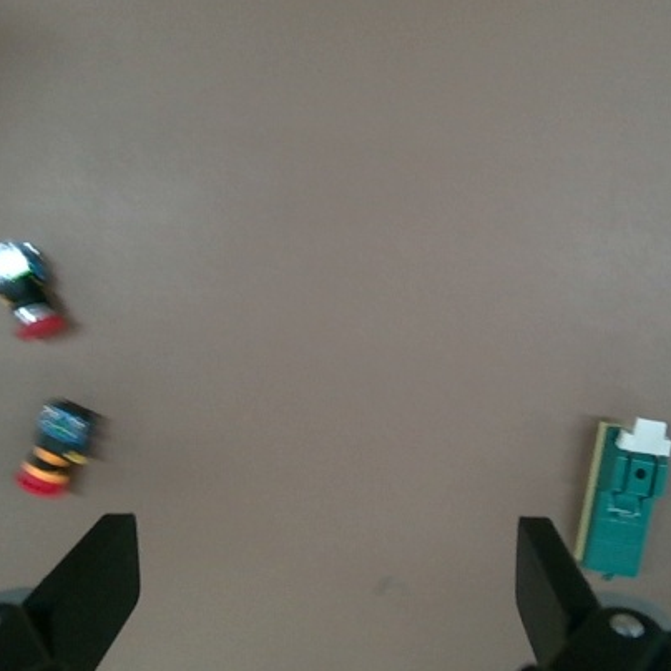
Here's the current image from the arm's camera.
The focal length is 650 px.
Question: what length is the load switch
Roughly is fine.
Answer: 134 mm.

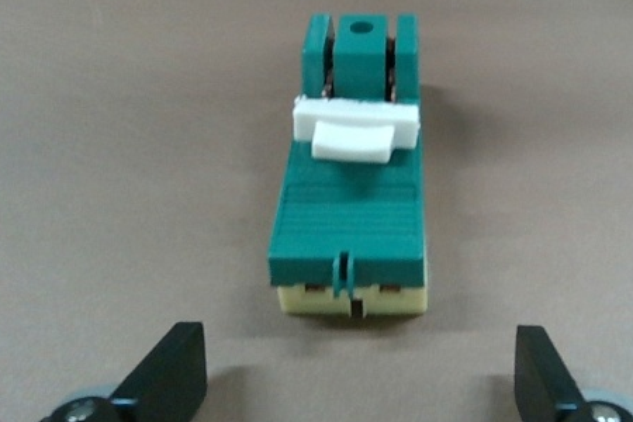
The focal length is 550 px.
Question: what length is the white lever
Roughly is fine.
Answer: 38 mm.

